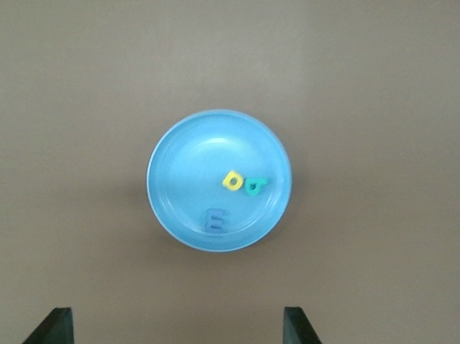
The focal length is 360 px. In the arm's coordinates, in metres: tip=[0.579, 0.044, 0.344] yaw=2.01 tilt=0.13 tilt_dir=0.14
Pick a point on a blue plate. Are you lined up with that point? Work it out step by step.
Blue plate: pixel (218, 181)
Where the gripper would land: (204, 172)
Error right in the picture ≈ 0.020 m
Error up in the picture ≈ -0.013 m
Picture right, in the arm's axes = (cos(yaw), sin(yaw)) = (cos(2.01), sin(2.01)) = (-0.425, 0.905)
Picture up, in the arm's axes = (-sin(yaw), cos(yaw)) = (-0.905, -0.425)
Move = error right × picture right + error up × picture up = 0.020 × (-0.425, 0.905) + (-0.013) × (-0.905, -0.425) = (0.003, 0.024) m
Target = tip + move = (0.579, 0.044) + (0.003, 0.024) = (0.582, 0.068) m
Length of the move = √(0.003² + 0.024²) = 0.024 m
Lined up (within 0.02 m)? 0.024 ≥ 0.02, so no
